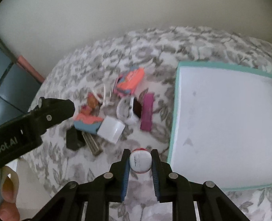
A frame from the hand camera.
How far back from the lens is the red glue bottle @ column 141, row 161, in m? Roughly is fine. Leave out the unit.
0.10
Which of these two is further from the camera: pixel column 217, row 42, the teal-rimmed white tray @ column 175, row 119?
pixel column 217, row 42
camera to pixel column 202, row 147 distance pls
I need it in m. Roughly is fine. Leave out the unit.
0.17
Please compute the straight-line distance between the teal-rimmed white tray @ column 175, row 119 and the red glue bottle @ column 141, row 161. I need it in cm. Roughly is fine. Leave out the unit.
11
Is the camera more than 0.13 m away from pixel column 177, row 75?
Yep
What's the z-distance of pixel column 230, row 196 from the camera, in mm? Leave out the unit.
110
